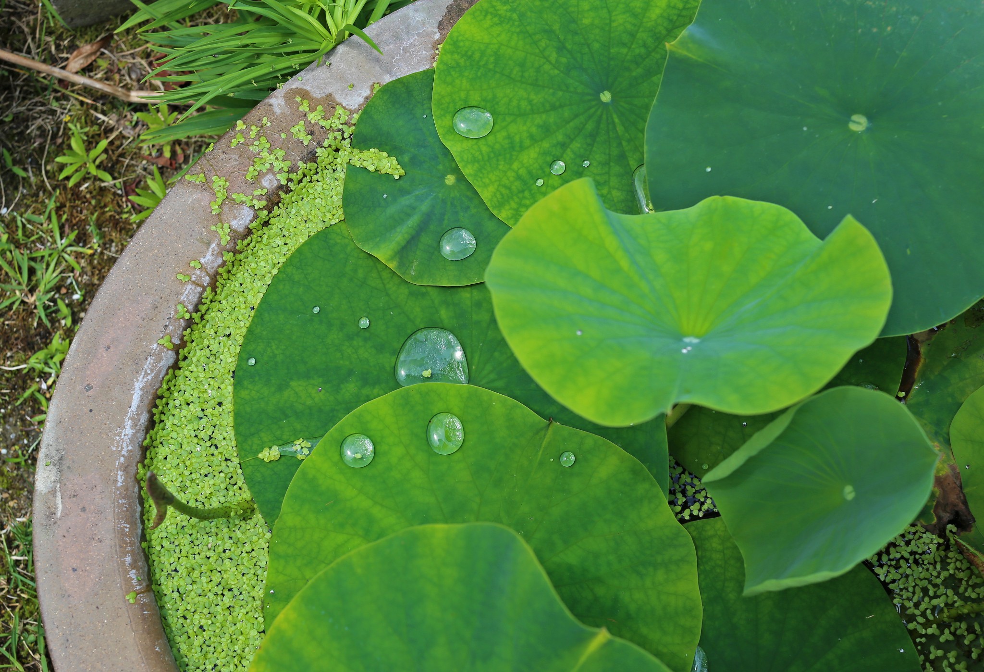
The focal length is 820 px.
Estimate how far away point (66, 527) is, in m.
0.434
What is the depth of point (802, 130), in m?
0.383
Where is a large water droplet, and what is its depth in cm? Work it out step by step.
Position in the image: (431, 358)
Opposite edges: (397, 360), (464, 357)
Span in pixels = sqrt((464 - 397)^2 + (360 - 357)^2) = 67 px
Actual span: about 3.6 cm
Depth = focal length * actual span / span in pixels = 820 * 3.6 / 67 = 44.1 cm
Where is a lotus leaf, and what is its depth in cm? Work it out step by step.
Position in the image: (366, 357)
Opposite edges: (242, 348), (661, 422)
Span in pixels = sqrt((661 - 242)^2 + (422 - 348)^2) = 425 px
Actual span: about 22.6 cm
Depth = focal length * actual span / span in pixels = 820 * 22.6 / 425 = 43.6 cm
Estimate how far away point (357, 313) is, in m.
0.440
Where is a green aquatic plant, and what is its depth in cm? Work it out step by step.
Position in the image: (683, 304)
Opposite edges: (494, 301), (887, 307)
Span in pixels = sqrt((887 - 494)^2 + (307 - 301)^2) = 393 px
Actual span: about 15.9 cm
Depth = focal length * actual span / span in pixels = 820 * 15.9 / 393 = 33.2 cm
